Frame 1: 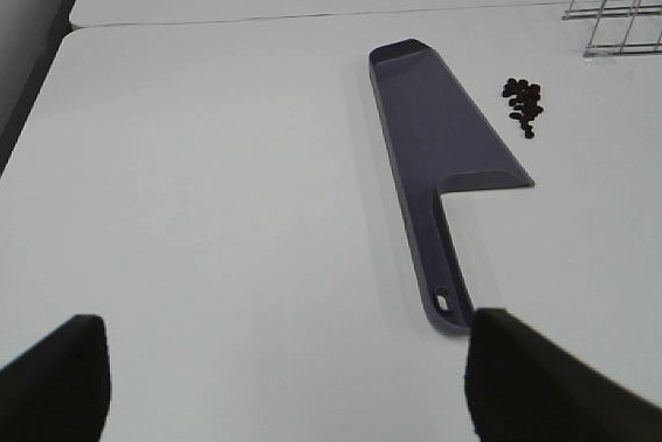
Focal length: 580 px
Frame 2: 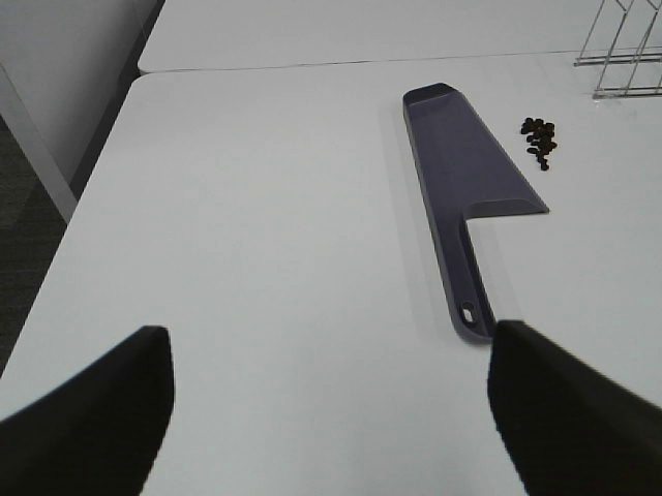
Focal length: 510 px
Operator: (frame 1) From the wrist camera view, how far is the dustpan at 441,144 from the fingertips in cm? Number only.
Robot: 42.4
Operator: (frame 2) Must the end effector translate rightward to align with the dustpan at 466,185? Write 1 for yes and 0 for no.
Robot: 1
